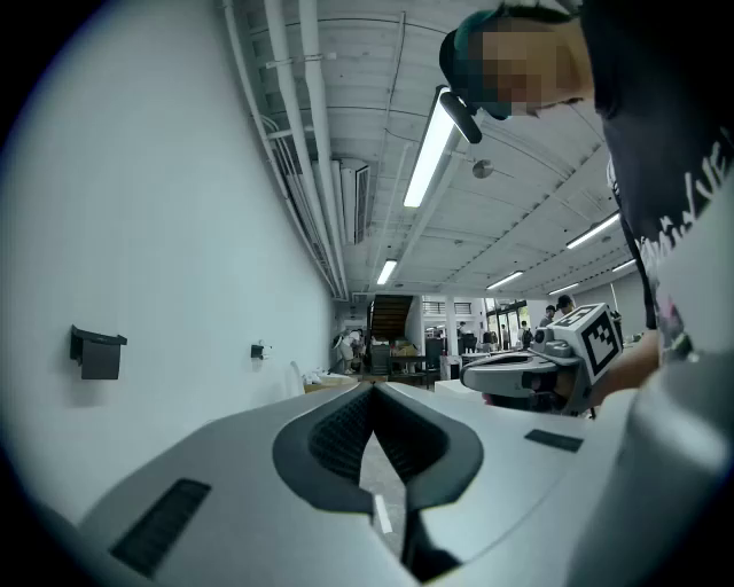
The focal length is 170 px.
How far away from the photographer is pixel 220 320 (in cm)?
86.1

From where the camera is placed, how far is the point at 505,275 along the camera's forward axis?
13.591ft

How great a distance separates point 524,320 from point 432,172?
562.0 cm

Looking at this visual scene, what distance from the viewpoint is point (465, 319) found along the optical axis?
4657 mm

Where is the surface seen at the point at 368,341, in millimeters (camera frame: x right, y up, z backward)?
(-31, -1280, -4832)

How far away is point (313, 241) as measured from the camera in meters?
2.575

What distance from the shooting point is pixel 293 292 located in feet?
7.081

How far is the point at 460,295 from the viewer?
4729 mm

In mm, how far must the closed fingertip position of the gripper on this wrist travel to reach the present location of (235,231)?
1339

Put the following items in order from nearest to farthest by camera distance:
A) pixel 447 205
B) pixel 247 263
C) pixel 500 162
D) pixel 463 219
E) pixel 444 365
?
pixel 247 263 < pixel 500 162 < pixel 447 205 < pixel 463 219 < pixel 444 365

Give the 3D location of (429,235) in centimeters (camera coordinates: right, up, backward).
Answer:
(104.4, 106.6, -284.5)

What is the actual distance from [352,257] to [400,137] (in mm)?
2587

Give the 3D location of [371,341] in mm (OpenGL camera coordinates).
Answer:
(35, -1285, -4853)

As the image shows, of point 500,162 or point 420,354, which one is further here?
point 420,354

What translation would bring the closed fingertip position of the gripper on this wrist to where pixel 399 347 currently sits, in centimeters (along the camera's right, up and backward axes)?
(83.1, -140.1, -459.6)

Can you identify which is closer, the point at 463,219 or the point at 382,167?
the point at 382,167

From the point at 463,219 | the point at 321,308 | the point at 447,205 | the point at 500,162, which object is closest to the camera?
the point at 500,162

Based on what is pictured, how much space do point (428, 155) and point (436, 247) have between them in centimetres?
215.7

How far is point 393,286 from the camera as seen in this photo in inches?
196.04

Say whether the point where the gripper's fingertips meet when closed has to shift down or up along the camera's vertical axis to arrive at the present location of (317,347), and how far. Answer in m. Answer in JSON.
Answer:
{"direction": "down", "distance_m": 1.006}

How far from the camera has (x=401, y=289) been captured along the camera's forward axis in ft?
16.190

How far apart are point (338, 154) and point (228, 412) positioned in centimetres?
241.2

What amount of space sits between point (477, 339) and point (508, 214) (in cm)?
363.1

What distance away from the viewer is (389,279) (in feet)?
14.803

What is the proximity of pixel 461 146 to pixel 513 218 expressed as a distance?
5.958ft

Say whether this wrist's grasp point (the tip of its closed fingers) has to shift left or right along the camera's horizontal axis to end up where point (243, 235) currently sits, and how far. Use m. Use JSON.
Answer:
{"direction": "left", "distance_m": 0.922}

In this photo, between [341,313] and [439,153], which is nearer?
[439,153]
